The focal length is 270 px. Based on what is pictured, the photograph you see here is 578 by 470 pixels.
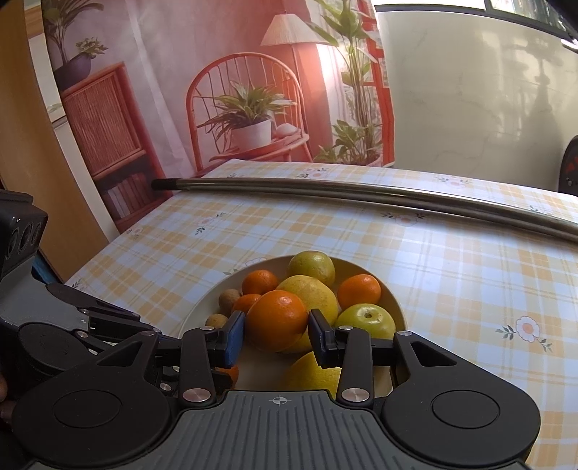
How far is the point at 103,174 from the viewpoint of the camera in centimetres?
64.6

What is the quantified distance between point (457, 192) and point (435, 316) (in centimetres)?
26.4

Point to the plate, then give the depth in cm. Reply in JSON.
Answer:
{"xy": [202, 307], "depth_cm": 26.0}

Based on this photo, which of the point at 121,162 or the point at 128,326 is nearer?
the point at 128,326

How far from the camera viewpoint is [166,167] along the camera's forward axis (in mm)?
744

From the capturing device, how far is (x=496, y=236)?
0.868 ft

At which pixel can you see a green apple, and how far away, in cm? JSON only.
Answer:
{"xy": [367, 319], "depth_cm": 18.2}

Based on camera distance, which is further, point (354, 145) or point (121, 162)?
point (354, 145)

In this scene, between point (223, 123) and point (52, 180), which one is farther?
point (52, 180)

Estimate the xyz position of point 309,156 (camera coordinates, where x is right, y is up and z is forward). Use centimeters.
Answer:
(12.3, 36.7, 97.2)

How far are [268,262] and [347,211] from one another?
16.5 cm

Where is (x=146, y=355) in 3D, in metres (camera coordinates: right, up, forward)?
(-0.041, -0.032, 0.074)

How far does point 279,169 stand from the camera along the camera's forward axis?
583 millimetres

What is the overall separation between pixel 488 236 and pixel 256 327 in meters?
0.319

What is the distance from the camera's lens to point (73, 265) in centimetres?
103.0

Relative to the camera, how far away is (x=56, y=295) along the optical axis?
152 mm

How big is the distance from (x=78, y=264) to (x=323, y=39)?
1440 mm

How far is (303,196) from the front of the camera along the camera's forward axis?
0.447m

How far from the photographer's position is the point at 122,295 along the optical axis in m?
0.344

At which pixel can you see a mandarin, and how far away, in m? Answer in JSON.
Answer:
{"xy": [277, 319], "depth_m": 0.135}

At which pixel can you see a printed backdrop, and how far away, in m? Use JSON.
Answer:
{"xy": [235, 90], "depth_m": 0.731}
